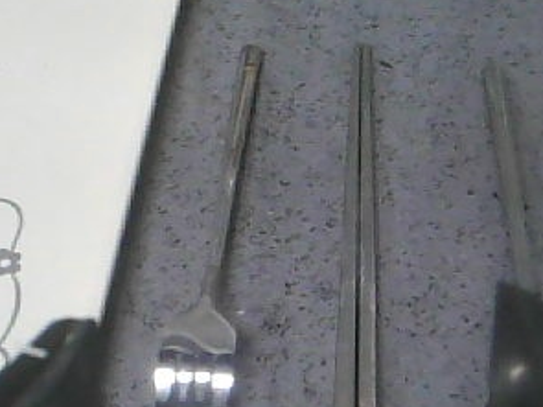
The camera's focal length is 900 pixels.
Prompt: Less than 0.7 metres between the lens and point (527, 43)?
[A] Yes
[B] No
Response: A

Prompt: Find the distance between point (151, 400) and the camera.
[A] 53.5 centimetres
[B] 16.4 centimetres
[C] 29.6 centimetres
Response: C

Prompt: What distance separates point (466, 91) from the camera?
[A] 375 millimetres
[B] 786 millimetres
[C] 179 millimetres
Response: A

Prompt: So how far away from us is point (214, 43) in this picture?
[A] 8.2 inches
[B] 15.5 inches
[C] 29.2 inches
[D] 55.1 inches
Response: B

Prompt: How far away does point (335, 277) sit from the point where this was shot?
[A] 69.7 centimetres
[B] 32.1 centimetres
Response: B

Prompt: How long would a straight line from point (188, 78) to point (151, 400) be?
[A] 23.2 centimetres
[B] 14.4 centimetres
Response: B

